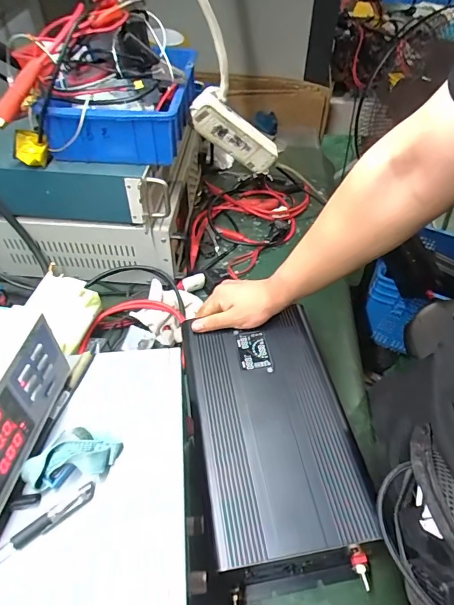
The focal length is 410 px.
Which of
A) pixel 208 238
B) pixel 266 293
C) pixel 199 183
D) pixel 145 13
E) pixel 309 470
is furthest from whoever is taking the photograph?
pixel 199 183

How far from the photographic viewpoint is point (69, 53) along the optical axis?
621 mm

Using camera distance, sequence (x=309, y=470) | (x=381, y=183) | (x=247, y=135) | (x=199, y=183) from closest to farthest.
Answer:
(x=381, y=183) → (x=309, y=470) → (x=247, y=135) → (x=199, y=183)

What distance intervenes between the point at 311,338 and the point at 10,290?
22.07 inches

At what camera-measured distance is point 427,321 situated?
1.092m

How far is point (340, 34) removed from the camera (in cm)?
156.5

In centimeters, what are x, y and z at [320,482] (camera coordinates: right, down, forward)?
(10.0, 19.1, 43.4)

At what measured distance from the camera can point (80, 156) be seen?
24.97 inches

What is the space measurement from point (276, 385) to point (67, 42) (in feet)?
1.874

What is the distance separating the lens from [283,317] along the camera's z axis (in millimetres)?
582

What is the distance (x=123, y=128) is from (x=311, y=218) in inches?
19.90

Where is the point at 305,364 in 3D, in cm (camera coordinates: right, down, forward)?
(10.3, 8.2, 53.7)

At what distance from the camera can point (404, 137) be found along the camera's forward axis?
0.370m

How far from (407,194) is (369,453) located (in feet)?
1.239

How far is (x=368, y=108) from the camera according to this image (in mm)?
1228

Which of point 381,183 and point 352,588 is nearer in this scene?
point 381,183

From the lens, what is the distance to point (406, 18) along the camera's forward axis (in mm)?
1895

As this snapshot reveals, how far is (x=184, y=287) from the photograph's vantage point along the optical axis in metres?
0.756

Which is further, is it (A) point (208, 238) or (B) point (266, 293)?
(A) point (208, 238)

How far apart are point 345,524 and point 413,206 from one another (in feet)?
1.034

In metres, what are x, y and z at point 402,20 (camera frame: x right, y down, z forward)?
(0.794, -1.278, 1.850)

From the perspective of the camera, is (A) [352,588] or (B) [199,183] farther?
(B) [199,183]

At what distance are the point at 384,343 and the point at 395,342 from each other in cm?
3.9
